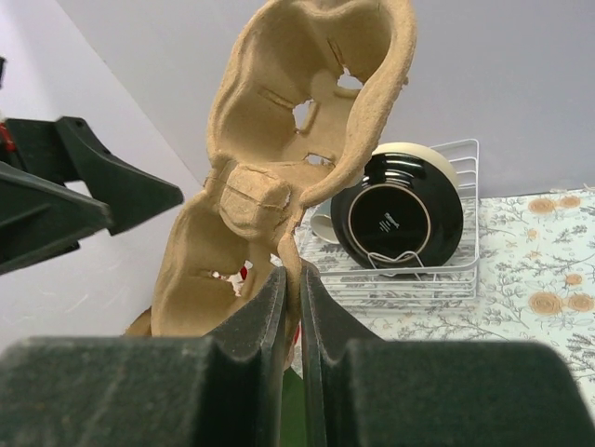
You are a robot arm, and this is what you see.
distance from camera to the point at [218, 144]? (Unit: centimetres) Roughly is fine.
Roughly 20 centimetres.
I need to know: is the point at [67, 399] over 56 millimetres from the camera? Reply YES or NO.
NO.
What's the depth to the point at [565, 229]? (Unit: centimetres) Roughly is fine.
Roughly 58 centimetres.
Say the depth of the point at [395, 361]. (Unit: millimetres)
Roughly 33 millimetres.
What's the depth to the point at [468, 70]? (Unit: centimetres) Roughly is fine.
Roughly 58 centimetres.
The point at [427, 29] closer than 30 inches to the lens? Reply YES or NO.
YES.
